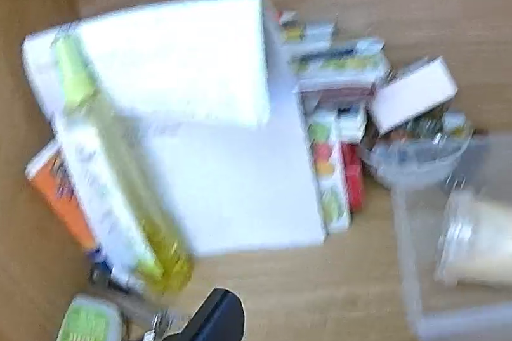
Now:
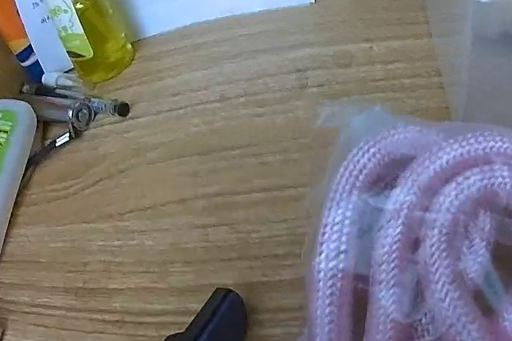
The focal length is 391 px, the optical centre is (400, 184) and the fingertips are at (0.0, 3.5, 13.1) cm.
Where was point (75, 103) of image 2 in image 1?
[153, 313]
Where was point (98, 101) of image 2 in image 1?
[171, 313]
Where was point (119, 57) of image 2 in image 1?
[181, 278]
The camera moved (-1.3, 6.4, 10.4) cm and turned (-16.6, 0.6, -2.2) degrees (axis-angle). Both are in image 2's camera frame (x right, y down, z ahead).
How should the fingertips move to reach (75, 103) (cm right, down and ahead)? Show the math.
Match in image 1: (153, 313)
Lens distortion: too large to triangulate
Depth by eye ~ 16.2 cm
Right of the camera ~ -18.6 cm
Down from the camera ~ -4.6 cm
From the fingertips = (right, down, depth) - fingertips = (-18.6, -4.6, 16.2) - (0.0, 3.5, 13.1) = (-18.6, -8.1, 3.1) cm
Would the fingertips close on that exact spot? no
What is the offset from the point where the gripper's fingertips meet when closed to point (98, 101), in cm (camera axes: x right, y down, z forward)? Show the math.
Match in image 1: (171, 313)
Lens distortion: too large to triangulate
Depth by eye ~ 16.5 cm
Right of the camera ~ -16.7 cm
Down from the camera ~ -4.6 cm
From the fingertips = (right, down, depth) - fingertips = (-16.7, -4.6, 16.5) - (0.0, 3.5, 13.1) = (-16.7, -8.1, 3.4) cm
Would the fingertips close on that exact spot? no
